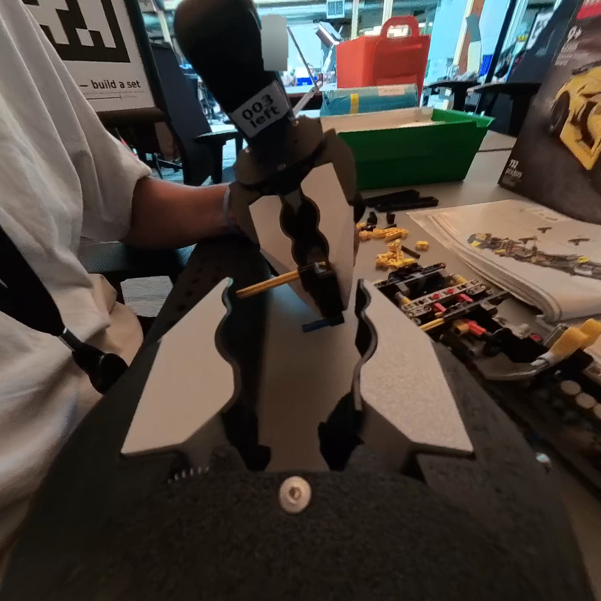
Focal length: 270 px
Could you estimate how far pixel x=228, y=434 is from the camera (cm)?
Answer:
~7.0 cm.
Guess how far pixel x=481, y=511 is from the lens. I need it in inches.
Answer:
~2.0 in.
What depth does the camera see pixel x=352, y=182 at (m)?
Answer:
~0.171 m.
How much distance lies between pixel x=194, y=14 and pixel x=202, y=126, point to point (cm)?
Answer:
~151.5 cm.
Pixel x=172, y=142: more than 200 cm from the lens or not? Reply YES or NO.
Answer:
YES.
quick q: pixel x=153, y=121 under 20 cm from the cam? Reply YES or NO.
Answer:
NO.
